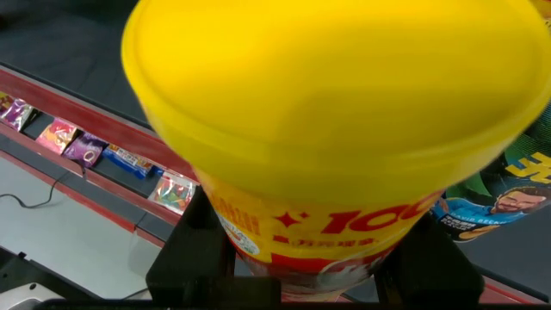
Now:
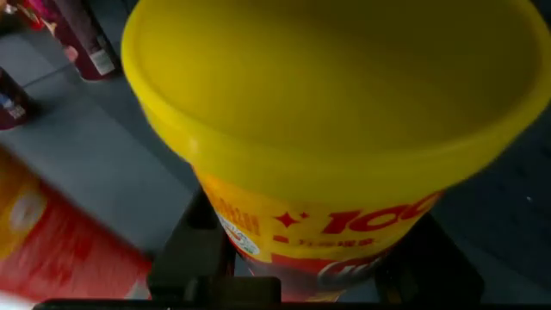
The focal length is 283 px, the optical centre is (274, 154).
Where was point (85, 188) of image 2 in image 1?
[78, 57]
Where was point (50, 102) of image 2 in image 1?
[14, 15]
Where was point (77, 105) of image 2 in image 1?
[42, 13]
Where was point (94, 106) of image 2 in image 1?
[58, 12]
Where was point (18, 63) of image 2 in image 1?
out of view
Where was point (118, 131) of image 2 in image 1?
[88, 23]
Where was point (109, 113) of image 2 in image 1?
[75, 14]
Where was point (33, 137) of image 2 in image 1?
[12, 38]
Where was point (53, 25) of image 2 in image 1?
out of view
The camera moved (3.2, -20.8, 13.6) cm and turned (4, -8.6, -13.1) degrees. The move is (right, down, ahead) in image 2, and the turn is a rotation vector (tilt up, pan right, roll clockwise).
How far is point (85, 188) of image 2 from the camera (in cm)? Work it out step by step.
Match in image 1: (78, 57)
Lens distortion: small
Without the rotation = (78, 57) rotated by (-4, 8.6, 13.1) degrees = (160, 52)
Disparity in y = 52 - 188 = -136 px
Pixels from centre = 52 - 154 = -102 px
Depth = (focal length * move down - pixels from centre * move ahead) / disparity = (283 * (-20.8) - (-102) * 13.6) / (-136) = (-5886.4 - (-1387.2)) / (-136) = -4499.2 / (-136) = 33.1 cm
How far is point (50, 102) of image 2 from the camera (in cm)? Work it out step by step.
Match in image 1: (14, 15)
Lens distortion: small
Without the rotation = (14, 15) rotated by (-4, 8.6, 13.1) degrees = (119, 9)
Disparity in y = 9 - 102 = -93 px
Pixels from centre = 9 - 154 = -145 px
Depth = (focal length * move down - pixels from centre * move ahead) / disparity = (283 * (-20.8) - (-145) * 13.6) / (-93) = (-5886.4 - (-1972)) / (-93) = -3914.4 / (-93) = 42.1 cm
